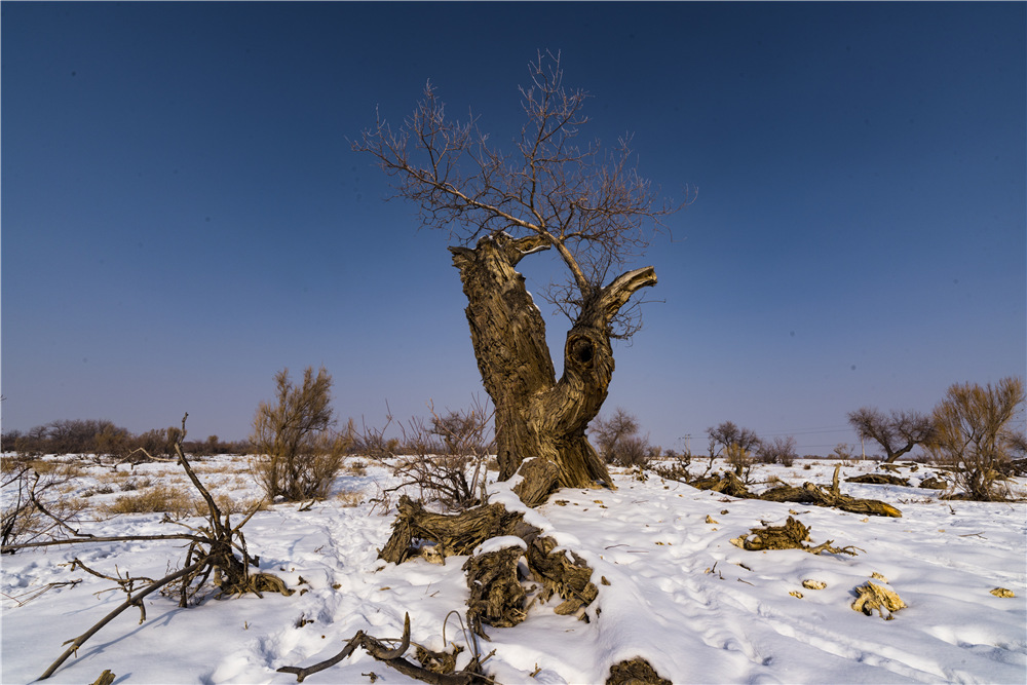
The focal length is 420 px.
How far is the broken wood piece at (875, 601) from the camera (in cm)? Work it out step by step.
Edge pixels: (854, 591), (906, 606)
Real span ~ 34.4 cm
Span in the image = sqrt((906 - 854)**2 + (606 - 591)**2) = 54 px
Distance = focal length * real span / span in the image = 420 * 34.4 / 54 = 267.6 cm
